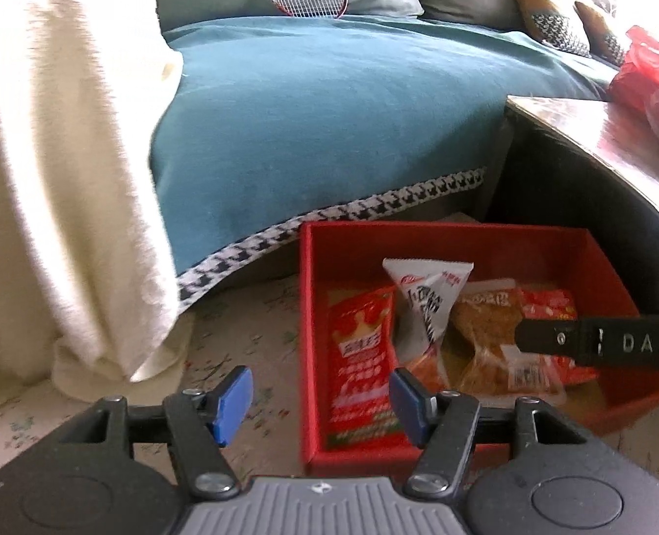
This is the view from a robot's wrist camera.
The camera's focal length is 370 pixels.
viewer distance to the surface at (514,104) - 322 mm
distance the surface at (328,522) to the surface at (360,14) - 932 mm
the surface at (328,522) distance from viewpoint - 48 mm
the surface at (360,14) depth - 717 mm
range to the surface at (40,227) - 153 mm
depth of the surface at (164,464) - 208 mm
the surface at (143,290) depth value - 195 mm
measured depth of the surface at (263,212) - 262 mm
